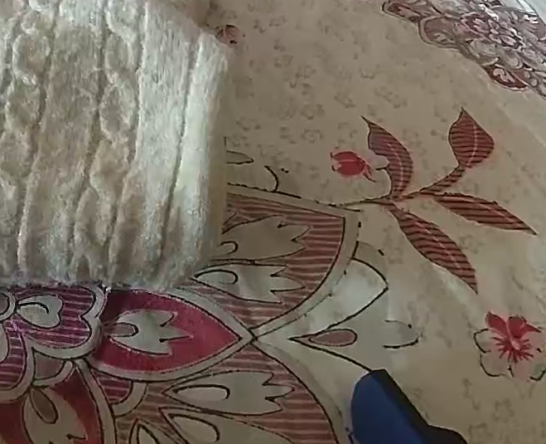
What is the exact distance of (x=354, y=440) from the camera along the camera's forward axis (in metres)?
0.116

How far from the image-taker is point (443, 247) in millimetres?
159

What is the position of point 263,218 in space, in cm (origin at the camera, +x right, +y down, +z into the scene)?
(-0.3, -0.1, 15.0)

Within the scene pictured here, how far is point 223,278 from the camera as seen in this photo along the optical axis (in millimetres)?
136

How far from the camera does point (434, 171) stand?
18.1 cm

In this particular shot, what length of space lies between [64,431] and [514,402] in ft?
0.403

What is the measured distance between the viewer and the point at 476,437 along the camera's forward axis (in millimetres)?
123

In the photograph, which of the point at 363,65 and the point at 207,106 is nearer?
the point at 207,106

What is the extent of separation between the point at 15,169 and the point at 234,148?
0.265ft

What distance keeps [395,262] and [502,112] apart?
0.117 metres

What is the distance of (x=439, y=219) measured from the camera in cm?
16.7

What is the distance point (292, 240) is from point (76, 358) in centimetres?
6.9

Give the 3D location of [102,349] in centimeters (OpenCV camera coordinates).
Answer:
(-4.1, 3.1, 11.6)

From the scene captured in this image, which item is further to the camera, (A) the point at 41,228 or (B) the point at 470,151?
(B) the point at 470,151

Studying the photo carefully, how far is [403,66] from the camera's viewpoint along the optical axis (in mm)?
221

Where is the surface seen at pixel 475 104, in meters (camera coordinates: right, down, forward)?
(0.095, -0.052, 0.217)

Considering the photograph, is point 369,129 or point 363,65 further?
point 363,65

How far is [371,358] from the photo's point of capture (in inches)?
5.15

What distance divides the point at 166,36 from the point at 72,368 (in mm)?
83

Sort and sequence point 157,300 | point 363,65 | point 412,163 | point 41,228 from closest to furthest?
point 41,228, point 157,300, point 412,163, point 363,65

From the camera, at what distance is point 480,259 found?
0.525ft

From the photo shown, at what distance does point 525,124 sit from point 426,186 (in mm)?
87

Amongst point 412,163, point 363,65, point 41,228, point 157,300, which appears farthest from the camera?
point 363,65
